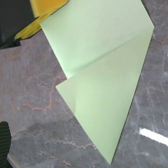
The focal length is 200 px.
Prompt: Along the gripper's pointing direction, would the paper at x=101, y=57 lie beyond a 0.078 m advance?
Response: Yes

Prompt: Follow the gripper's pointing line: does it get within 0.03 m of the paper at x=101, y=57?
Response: Yes

